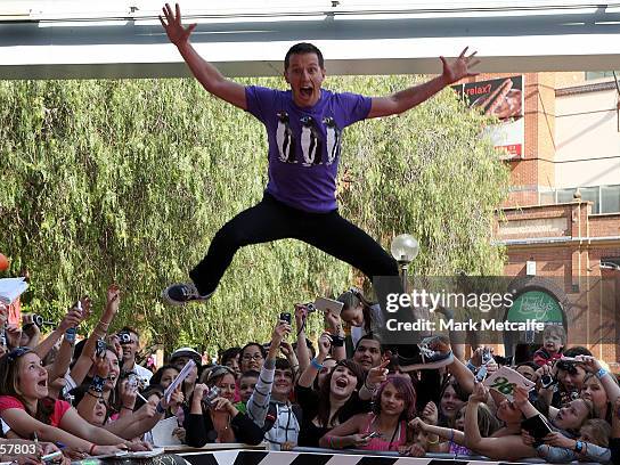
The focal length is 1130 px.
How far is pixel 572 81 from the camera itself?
158 feet

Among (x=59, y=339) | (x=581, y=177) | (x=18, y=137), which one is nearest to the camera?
(x=59, y=339)

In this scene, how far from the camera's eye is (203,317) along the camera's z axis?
57.9ft

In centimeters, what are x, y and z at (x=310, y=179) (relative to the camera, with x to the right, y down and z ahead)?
(0, -30, 638)

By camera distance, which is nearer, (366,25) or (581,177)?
(366,25)

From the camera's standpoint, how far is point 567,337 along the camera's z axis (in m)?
9.23

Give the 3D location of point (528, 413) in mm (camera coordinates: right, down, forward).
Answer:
(1412, 1168, 7277)

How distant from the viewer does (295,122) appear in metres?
6.25

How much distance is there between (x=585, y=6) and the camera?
28.0 ft

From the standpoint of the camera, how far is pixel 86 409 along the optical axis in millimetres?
7703

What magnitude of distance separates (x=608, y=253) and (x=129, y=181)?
94.5ft

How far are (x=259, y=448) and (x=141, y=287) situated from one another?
31.5 feet

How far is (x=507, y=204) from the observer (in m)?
46.2

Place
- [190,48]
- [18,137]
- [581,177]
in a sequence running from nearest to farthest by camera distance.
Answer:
[190,48] → [18,137] → [581,177]

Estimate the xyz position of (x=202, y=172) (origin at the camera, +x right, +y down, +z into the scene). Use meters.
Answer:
(-1.66, -0.92, 17.36)

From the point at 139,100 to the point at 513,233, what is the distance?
28.5 meters

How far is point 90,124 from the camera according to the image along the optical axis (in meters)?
16.8

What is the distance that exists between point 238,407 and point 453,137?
1744 cm

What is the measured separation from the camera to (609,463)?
7.05m

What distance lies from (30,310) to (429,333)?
10.6 m

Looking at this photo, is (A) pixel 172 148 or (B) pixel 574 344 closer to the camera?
(B) pixel 574 344

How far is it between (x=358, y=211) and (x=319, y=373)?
48.0 ft

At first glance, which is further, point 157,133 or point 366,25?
point 157,133
